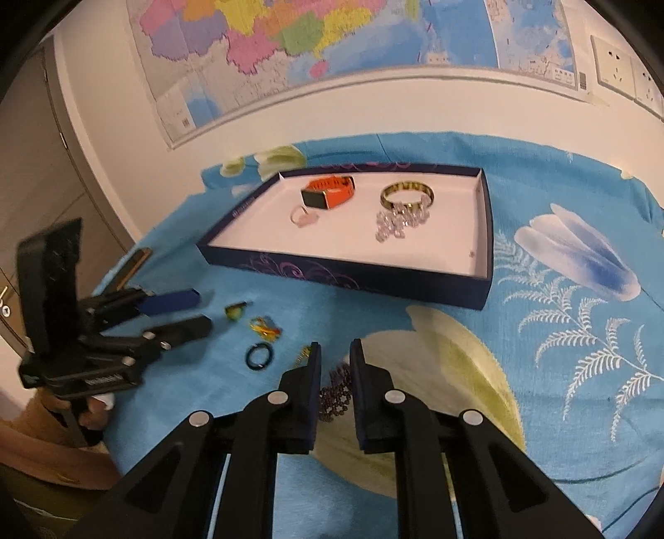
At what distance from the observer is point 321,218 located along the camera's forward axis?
28.5 cm

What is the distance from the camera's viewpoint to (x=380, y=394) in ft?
0.26

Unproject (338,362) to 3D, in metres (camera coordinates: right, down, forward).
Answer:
(0.003, 0.049, 0.161)

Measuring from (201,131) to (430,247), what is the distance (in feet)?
1.96

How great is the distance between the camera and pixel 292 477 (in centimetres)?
11.3

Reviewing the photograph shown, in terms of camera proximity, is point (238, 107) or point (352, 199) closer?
point (352, 199)

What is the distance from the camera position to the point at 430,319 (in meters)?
0.16

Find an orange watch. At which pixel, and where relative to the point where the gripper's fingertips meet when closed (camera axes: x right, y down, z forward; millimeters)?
(330, 195), offset (-4, -143, 153)

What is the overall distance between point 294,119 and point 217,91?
0.674 ft

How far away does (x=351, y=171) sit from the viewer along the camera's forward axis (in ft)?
1.04

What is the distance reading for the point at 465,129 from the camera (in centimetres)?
29.3

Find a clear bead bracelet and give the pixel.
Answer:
(394, 224)

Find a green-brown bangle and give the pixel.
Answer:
(409, 194)

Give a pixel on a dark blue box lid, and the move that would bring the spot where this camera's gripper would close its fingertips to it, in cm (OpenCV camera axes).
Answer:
(345, 274), offset (0.8, -4.6, 6.0)

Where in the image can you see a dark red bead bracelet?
[336, 398]

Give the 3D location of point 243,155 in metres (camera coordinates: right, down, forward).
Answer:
(-0.202, -0.296, 0.493)

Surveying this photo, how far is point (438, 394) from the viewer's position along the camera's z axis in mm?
127

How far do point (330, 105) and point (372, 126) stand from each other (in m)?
0.08

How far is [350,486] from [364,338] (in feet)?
0.32

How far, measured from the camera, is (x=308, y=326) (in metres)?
0.19

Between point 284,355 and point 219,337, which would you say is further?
point 219,337

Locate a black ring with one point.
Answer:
(259, 357)

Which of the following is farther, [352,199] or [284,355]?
[352,199]
